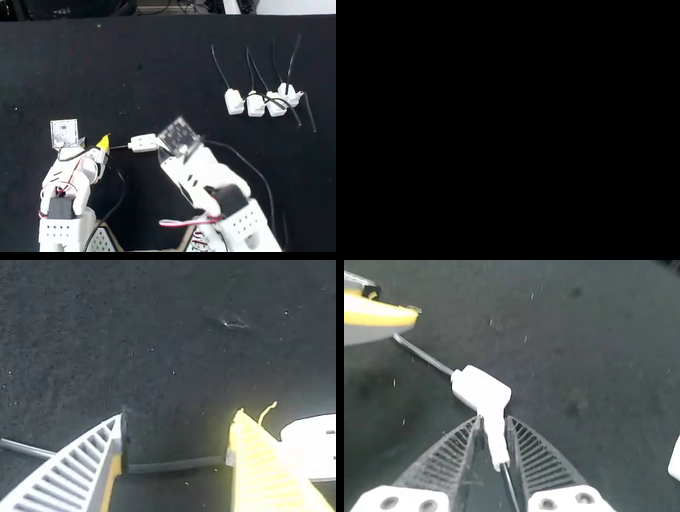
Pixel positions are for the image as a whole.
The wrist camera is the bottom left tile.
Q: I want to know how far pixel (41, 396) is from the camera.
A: roughly 184 millimetres
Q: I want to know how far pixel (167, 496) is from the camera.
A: roughly 171 millimetres
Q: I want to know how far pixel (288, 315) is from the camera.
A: roughly 225 millimetres
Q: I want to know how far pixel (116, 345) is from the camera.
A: roughly 201 millimetres
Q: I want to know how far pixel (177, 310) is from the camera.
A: roughly 217 millimetres
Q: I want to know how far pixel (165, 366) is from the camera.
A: roughly 199 millimetres
